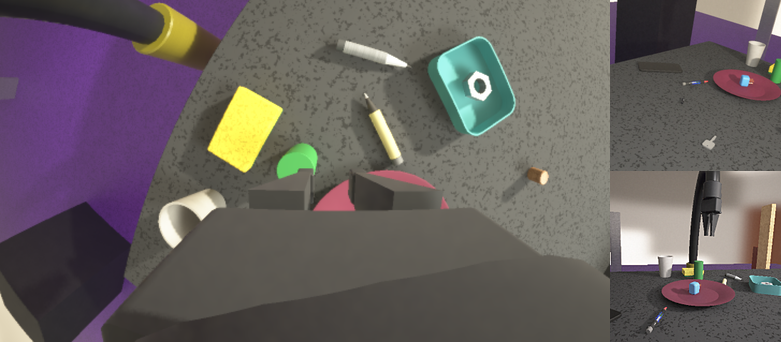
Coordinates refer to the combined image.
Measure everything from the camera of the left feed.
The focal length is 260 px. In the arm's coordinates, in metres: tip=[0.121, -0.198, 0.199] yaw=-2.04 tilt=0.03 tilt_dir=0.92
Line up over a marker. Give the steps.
Marker: at (384, 132)
Where the gripper would land: (328, 145)
Offset right in the image ≈ 0.076 m
Offset up in the image ≈ 0.021 m
Image right, in the arm's axes = (cos(yaw), sin(yaw)) = (cos(-2.04), sin(-2.04)) = (-0.452, -0.892)
Image up, in the arm's axes = (-sin(yaw), cos(yaw)) = (0.892, -0.452)
Move = offset right × image right + offset up × image up = 0.076 × (-0.452, -0.892) + 0.021 × (0.892, -0.452) = (-0.016, -0.077) m
Goal = tip + move = (0.121, -0.198) + (-0.016, -0.077) = (0.105, -0.275) m
Length of the move = √((-0.016)² + (-0.077)²) = 0.079 m
Lined up to begin with (within 0.02 m)? 0.079 ≥ 0.02, so no
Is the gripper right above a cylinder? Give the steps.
Cylinder: at (297, 160)
Where the gripper would land: (328, 145)
Offset right in the image ≈ -0.035 m
Offset up in the image ≈ -0.006 m
Image right, in the arm's axes = (cos(yaw), sin(yaw)) = (cos(-2.04), sin(-2.04)) = (-0.452, -0.892)
Image up, in the arm's axes = (-sin(yaw), cos(yaw)) = (0.892, -0.452)
Move = offset right × image right + offset up × image up = -0.035 × (-0.452, -0.892) + (-0.006) × (0.892, -0.452) = (0.010, 0.034) m
Goal = tip + move = (0.121, -0.198) + (0.010, 0.034) = (0.131, -0.164) m
Length of the move = √(0.010² + 0.034²) = 0.035 m
Lined up (within 0.02 m)? 0.035 ≥ 0.02, so no
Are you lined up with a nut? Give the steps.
Nut: at (481, 83)
Where the gripper would land: (328, 145)
Offset right in the image ≈ 0.234 m
Offset up in the image ≈ 0.107 m
Image right, in the arm's axes = (cos(yaw), sin(yaw)) = (cos(-2.04), sin(-2.04)) = (-0.452, -0.892)
Image up, in the arm's axes = (-sin(yaw), cos(yaw)) = (0.892, -0.452)
Move = offset right × image right + offset up × image up = 0.234 × (-0.452, -0.892) + 0.107 × (0.892, -0.452) = (-0.010, -0.257) m
Goal = tip + move = (0.121, -0.198) + (-0.010, -0.257) = (0.111, -0.455) m
Length of the move = √((-0.010)² + (-0.257)²) = 0.257 m
Lined up (within 0.02 m)? 0.257 ≥ 0.02, so no
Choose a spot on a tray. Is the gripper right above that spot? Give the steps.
Tray: at (455, 77)
Where the gripper would land: (328, 145)
Offset right in the image ≈ 0.189 m
Offset up in the image ≈ 0.111 m
Image right, in the arm's axes = (cos(yaw), sin(yaw)) = (cos(-2.04), sin(-2.04)) = (-0.452, -0.892)
Image up, in the arm's axes = (-sin(yaw), cos(yaw)) = (0.892, -0.452)
Move = offset right × image right + offset up × image up = 0.189 × (-0.452, -0.892) + 0.111 × (0.892, -0.452) = (0.014, -0.219) m
Goal = tip + move = (0.121, -0.198) + (0.014, -0.219) = (0.135, -0.417) m
Length of the move = √(0.014² + (-0.219)²) = 0.219 m
Lined up (within 0.02 m)? 0.219 ≥ 0.02, so no
